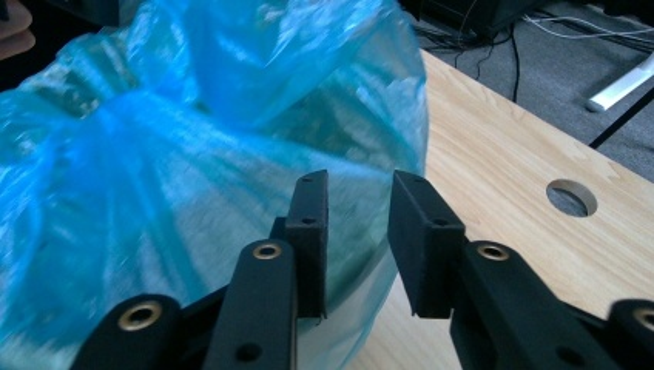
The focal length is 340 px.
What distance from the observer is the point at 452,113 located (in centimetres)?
44.3

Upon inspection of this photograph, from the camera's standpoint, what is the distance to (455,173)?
0.385 metres

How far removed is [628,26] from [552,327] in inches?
88.04

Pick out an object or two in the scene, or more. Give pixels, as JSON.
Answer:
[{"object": "bag", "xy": [193, 139]}]

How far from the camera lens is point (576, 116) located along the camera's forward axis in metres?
1.275

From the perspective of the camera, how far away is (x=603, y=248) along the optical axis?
32.4 cm

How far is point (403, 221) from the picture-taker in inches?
3.58

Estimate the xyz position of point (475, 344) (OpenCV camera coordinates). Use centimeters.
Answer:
(2.8, 3.0, 6.2)

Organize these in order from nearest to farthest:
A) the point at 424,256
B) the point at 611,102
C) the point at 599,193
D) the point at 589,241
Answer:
the point at 424,256 < the point at 589,241 < the point at 599,193 < the point at 611,102

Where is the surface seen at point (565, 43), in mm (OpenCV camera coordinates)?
(1125, -667, 1557)

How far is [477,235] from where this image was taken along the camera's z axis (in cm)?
33.9

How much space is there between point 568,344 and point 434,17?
1843 millimetres

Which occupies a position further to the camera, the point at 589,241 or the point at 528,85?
the point at 528,85

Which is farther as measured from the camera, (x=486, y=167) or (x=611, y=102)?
(x=611, y=102)

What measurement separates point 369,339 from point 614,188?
0.318 m

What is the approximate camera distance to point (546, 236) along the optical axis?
13.17 inches

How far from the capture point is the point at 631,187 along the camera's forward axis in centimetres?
36.5

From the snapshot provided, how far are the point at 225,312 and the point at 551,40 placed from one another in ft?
6.575
